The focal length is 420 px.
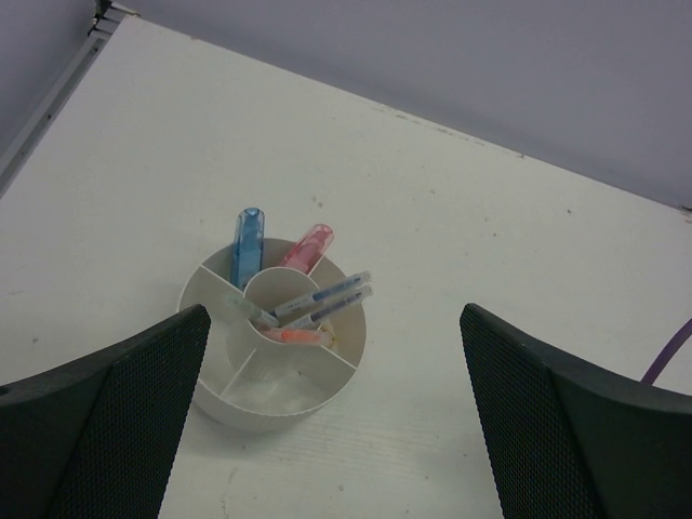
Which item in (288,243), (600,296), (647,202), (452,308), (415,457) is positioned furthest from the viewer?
(647,202)

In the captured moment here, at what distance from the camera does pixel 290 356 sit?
1.030 feet

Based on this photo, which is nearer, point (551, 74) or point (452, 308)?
point (452, 308)

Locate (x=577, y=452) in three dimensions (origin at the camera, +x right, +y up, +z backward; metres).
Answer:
(0.043, -0.036, -0.079)

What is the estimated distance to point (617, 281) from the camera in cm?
65.3

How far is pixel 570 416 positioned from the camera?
0.266 feet

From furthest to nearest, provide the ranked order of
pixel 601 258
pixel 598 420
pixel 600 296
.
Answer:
pixel 601 258 > pixel 600 296 > pixel 598 420

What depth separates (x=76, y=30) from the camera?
556 mm

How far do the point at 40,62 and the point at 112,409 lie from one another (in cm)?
58.1

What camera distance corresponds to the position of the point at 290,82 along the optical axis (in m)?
0.623

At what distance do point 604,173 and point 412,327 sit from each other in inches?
23.35

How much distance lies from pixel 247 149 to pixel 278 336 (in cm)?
30.9

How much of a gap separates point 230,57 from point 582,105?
570mm

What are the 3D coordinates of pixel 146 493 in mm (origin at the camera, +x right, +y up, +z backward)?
(-51, -57, -103)

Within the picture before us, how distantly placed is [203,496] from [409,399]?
0.681 feet

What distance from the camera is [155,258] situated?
415 mm

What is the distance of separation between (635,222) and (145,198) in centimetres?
79.7

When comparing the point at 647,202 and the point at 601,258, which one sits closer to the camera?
the point at 601,258

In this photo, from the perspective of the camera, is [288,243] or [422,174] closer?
[288,243]

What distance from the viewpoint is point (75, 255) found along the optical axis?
0.389 m

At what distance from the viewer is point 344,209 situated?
1.746 feet

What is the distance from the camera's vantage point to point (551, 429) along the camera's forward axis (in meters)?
0.088

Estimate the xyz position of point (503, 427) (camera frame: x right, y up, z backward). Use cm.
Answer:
(4.0, -4.4, -11.2)
